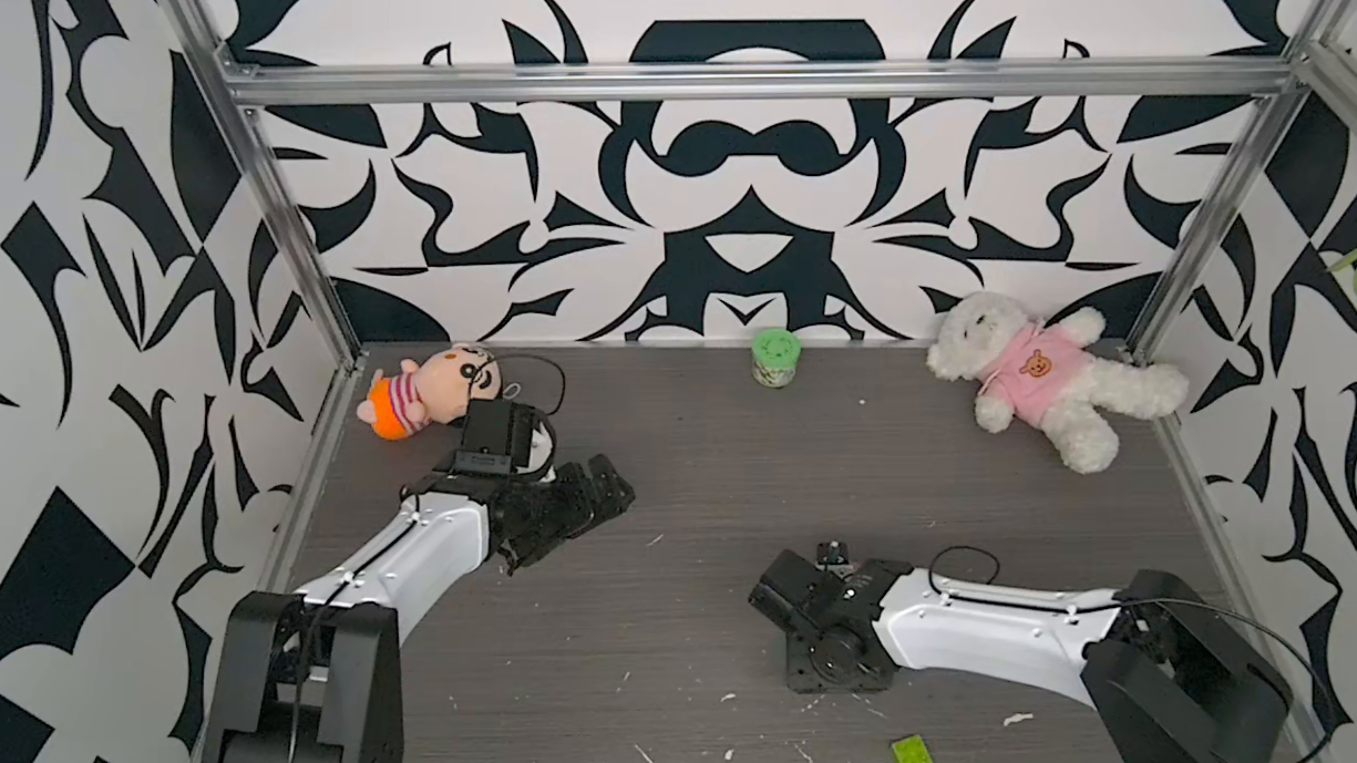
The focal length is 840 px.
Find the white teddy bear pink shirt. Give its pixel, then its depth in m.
(1041, 375), 1.089 m
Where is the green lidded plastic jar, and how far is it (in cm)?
(775, 350), 115.5 cm
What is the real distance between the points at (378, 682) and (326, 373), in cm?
89.9
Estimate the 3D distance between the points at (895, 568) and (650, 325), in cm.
66.9
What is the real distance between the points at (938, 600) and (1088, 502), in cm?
53.3
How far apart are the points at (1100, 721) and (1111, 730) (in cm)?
0.7
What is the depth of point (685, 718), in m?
0.894
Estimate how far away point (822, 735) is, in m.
0.878
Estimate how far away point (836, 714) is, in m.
0.890
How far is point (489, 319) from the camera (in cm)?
123.3
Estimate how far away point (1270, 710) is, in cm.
49.3
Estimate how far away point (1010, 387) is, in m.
1.102
